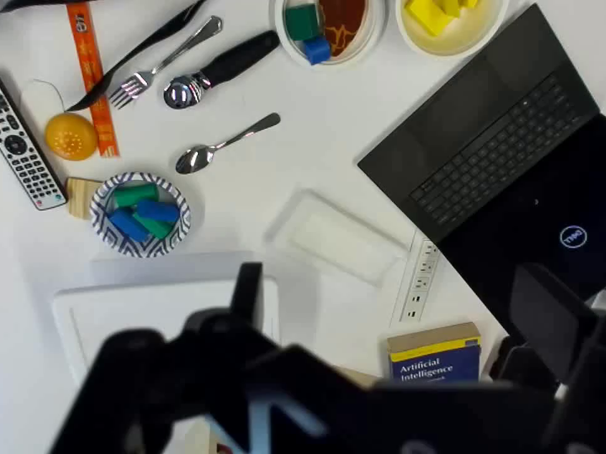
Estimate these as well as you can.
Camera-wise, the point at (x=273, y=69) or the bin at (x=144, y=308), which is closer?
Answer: point at (x=273, y=69)
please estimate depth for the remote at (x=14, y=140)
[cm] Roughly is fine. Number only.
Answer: 66
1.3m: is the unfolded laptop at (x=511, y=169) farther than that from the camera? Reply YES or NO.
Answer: NO
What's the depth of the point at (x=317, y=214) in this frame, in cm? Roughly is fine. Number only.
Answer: 79
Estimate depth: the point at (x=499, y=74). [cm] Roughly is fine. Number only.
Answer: 72
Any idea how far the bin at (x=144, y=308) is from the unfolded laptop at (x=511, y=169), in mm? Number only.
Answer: 702
